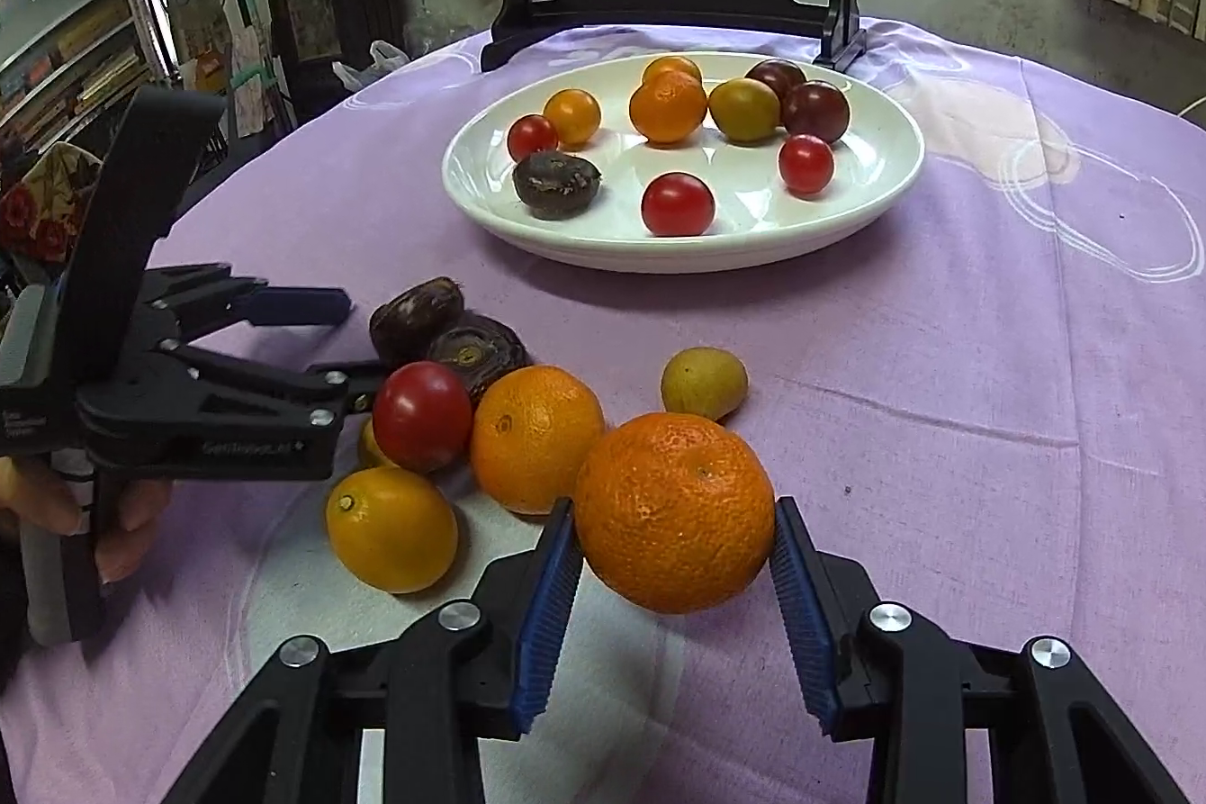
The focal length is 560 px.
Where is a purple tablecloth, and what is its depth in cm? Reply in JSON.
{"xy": [990, 407], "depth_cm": 17.7}
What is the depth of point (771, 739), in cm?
11.5
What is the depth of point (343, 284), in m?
0.25
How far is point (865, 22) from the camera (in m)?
0.47
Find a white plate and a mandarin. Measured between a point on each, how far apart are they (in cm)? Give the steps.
White plate: at (891, 193), depth ≈ 20.6 cm
Mandarin: at (674, 512), depth ≈ 10.4 cm
Difference across the image ≈ 13.3 cm
Depth difference = 20.6 - 10.4 = 10.2 cm
Distance = √(difference across the image² + depth difference²) = √(13.3² + 10.2²) = 16.8 cm
